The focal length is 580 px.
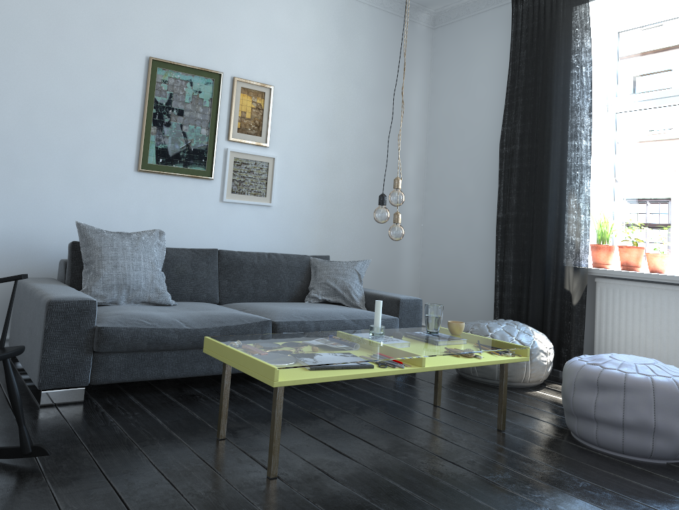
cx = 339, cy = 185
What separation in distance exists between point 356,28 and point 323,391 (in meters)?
3.23

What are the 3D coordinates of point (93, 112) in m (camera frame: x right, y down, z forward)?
(-1.64, -0.48, 3.90)

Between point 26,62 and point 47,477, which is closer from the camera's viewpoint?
point 47,477

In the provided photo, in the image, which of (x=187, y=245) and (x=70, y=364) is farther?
(x=187, y=245)

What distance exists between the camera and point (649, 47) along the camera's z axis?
452cm

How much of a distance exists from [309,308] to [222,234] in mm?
1068

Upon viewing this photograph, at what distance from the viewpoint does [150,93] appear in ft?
13.5

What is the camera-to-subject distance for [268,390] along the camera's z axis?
319cm

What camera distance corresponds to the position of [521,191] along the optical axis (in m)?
4.57

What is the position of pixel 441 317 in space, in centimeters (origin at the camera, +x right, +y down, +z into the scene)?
(52, 68, 300)

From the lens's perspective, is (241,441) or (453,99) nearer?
(241,441)

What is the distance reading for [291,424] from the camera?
2.66 metres

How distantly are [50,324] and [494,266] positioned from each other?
3.43 m

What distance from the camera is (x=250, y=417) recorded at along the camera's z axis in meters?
2.70

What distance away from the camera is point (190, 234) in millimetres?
4263

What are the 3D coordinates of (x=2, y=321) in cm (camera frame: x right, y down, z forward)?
(-205, 83, 355)

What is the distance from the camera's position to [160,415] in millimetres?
2639

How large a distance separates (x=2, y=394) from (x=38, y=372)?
1.07 ft

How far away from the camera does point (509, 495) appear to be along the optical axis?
205 centimetres

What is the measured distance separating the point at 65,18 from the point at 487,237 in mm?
3606

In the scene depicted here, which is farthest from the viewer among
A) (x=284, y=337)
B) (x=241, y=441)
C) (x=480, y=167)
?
(x=284, y=337)

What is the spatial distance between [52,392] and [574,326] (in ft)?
10.7

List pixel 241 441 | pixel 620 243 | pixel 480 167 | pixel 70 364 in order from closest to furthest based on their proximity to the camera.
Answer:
pixel 241 441 < pixel 70 364 < pixel 620 243 < pixel 480 167
